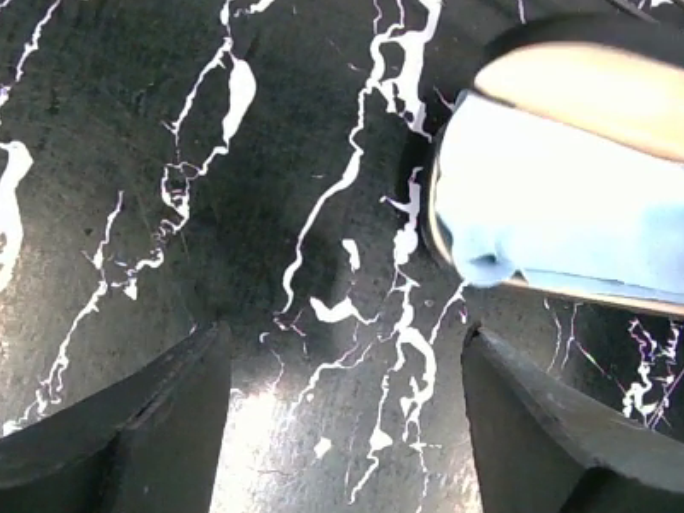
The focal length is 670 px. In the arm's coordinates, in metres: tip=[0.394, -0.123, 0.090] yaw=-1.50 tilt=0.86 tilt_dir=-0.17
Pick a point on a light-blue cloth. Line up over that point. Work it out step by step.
Light-blue cloth: pixel (553, 205)
Spot straight below the gripper: (284, 307)
Offset right in the picture ≈ 0.087 m
Offset up in the picture ≈ 0.036 m
Picture right, in the arm's axes = (cos(yaw), sin(yaw)) = (cos(-1.50), sin(-1.50)) = (0.071, -0.997)
Picture up, in the arm's axes = (-sin(yaw), cos(yaw)) = (0.997, 0.071)
Move = offset right × picture right + offset up × picture up = 0.087 × (0.071, -0.997) + 0.036 × (0.997, 0.071) = (0.042, -0.084) m
New position = tip + move = (0.394, -0.123) + (0.042, -0.084) = (0.436, -0.207) m
Length of the move = √(0.042² + (-0.084)²) = 0.094 m
Lined up before the move (within 0.02 m)? 0.094 ≥ 0.02, so no
